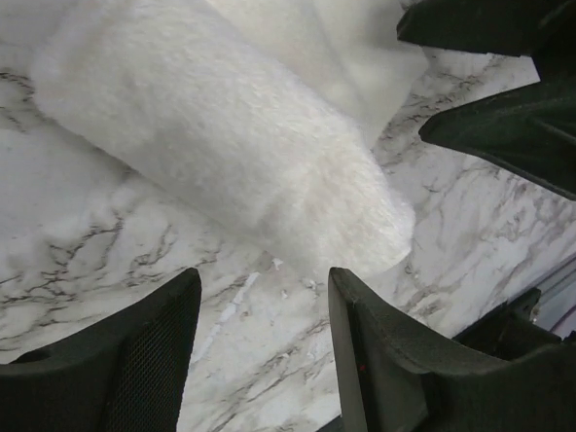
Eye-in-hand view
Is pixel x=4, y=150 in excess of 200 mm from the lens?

no

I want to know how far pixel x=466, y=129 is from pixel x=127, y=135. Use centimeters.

11.6 cm

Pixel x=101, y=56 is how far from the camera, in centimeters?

11.0 cm

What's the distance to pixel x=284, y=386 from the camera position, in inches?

11.8 in

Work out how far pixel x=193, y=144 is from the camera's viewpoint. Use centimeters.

13.7 cm

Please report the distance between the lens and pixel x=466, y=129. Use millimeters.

152 mm

